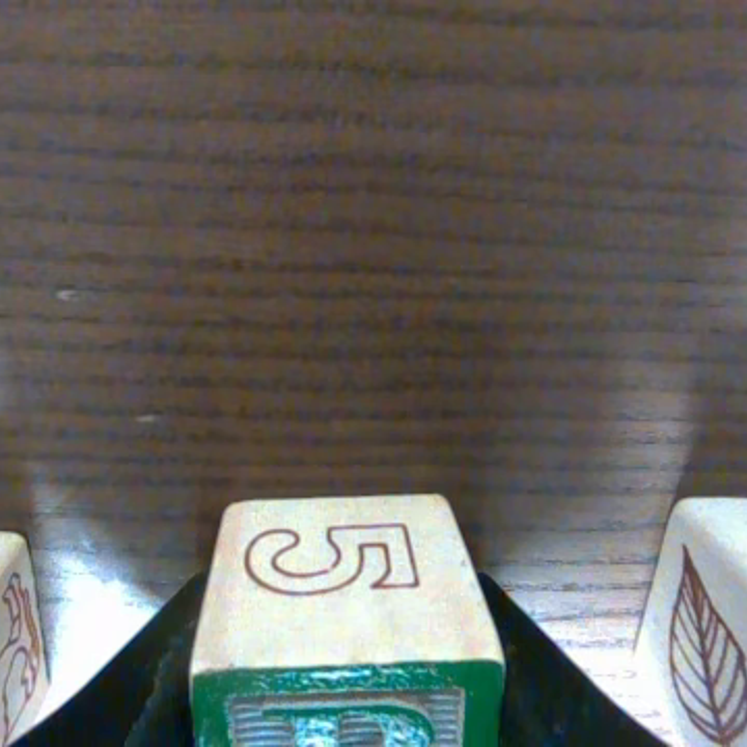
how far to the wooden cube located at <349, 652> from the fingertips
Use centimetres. 3.2cm
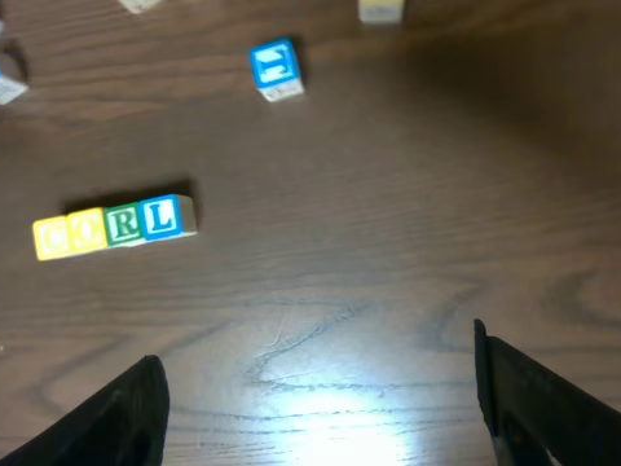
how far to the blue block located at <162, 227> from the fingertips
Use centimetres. 23.9cm
